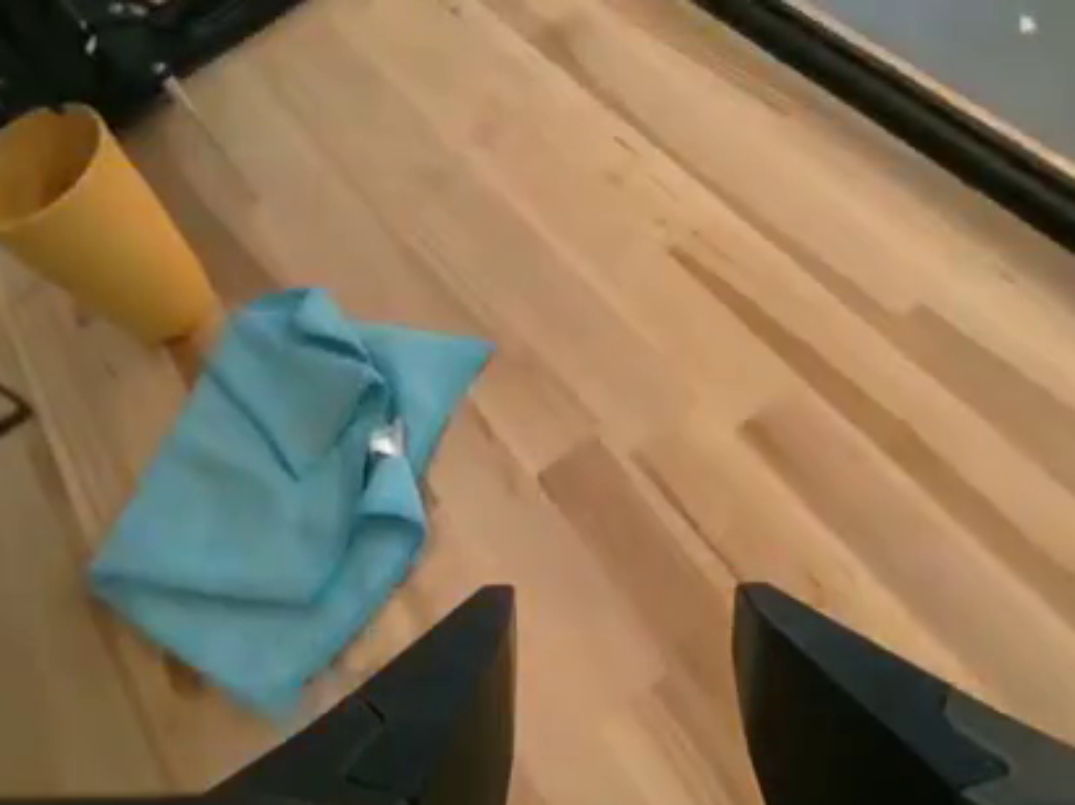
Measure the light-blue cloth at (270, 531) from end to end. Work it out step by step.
Physical span ≈ 20.5 cm
Edge pixels: (194, 666), (386, 326)
Apparent span = √((386 − 194)² + (666 − 326)²) = 390 px
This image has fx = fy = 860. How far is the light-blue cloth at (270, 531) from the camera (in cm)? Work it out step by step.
Distance from the camera = focal length × physical span ÷ apparent span = 860 × 20.5 ÷ 390 = 45.2 cm
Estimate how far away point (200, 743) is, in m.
0.406
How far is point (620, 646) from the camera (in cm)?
38.2
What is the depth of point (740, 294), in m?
0.453
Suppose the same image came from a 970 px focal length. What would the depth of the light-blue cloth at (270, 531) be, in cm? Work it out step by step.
Distance from the camera = focal length × physical span ÷ apparent span = 970 × 20.5 ÷ 390 = 51.0 cm
